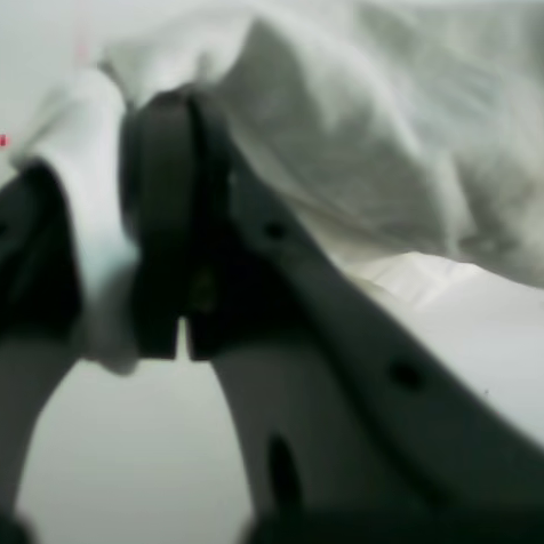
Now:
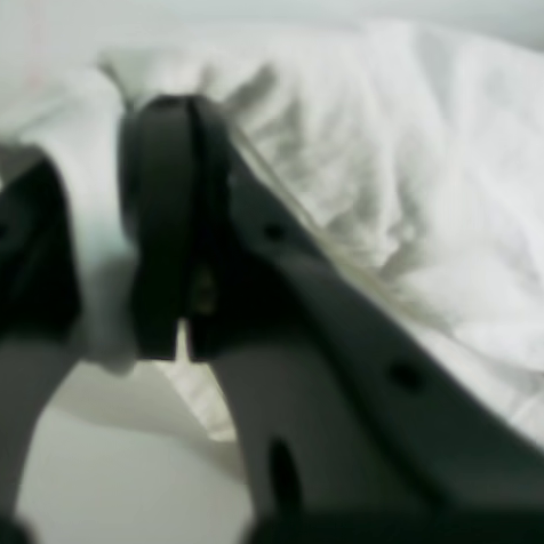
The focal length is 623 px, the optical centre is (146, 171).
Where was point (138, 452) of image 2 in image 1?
hidden
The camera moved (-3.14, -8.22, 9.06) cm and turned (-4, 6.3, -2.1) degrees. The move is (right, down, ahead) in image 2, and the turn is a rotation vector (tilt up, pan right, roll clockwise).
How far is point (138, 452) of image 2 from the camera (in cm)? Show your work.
In image 1: hidden, so can't triangulate
Depth by eye ≈ 28.5 cm
